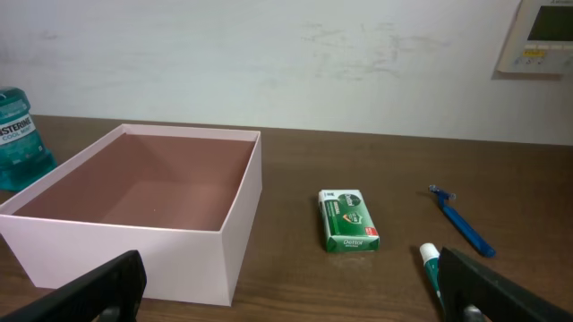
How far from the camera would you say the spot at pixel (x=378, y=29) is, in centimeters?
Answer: 52.3 cm
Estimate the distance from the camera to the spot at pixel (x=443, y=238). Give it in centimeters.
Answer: 34.6 cm
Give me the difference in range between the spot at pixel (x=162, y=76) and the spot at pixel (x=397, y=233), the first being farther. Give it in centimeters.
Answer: 25.2 cm
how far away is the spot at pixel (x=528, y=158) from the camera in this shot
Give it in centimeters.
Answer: 53.7 cm
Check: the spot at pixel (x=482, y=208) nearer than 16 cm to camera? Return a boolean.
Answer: False
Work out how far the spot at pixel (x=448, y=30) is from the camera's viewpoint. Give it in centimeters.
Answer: 51.1 cm
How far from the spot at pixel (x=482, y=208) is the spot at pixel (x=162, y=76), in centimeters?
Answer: 61.8 cm
